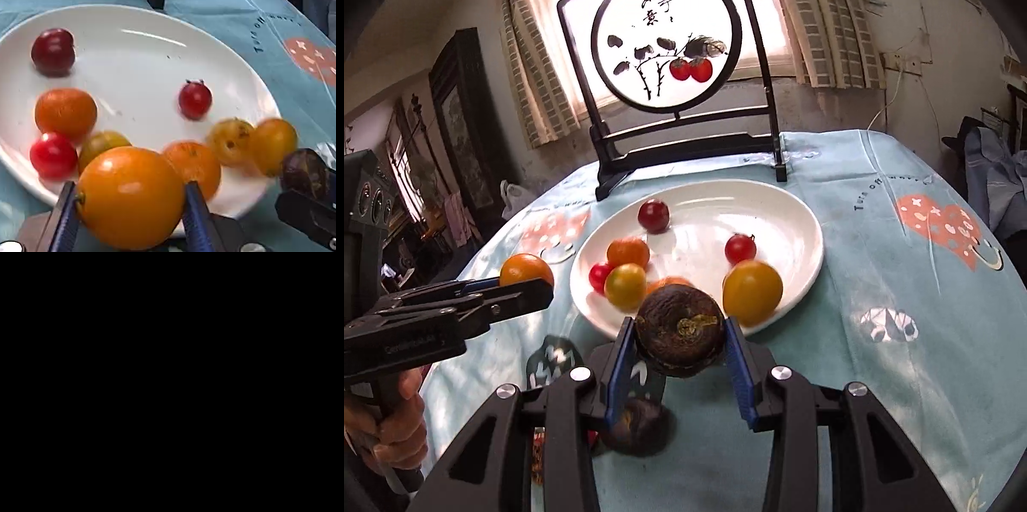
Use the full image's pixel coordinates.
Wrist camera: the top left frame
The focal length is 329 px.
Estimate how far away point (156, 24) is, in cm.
35.3
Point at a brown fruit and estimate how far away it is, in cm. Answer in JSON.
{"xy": [306, 175], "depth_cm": 14.3}
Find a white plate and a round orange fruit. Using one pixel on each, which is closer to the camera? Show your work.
White plate: pixel (146, 34), depth ≈ 35.1 cm
Round orange fruit: pixel (130, 199), depth ≈ 9.9 cm
Comparison: 9.9 < 35.1
Closer: round orange fruit
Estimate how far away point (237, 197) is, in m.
0.216
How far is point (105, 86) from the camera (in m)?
0.295
